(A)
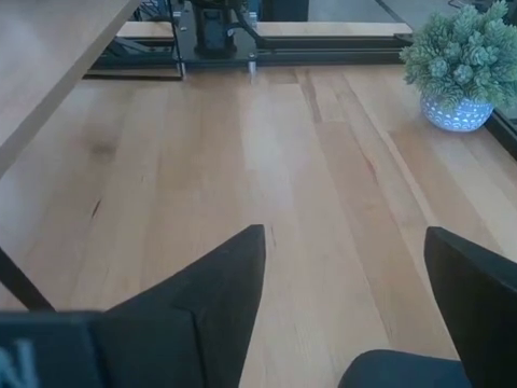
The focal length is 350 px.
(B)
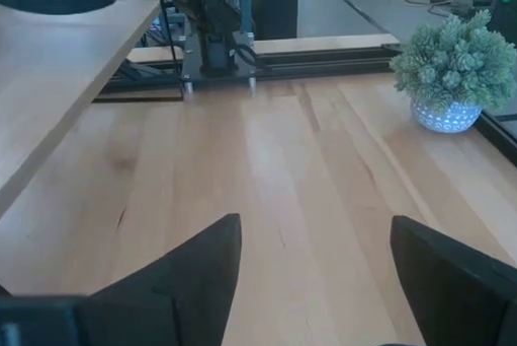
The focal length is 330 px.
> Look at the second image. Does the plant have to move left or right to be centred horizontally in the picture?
left
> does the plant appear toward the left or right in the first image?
right
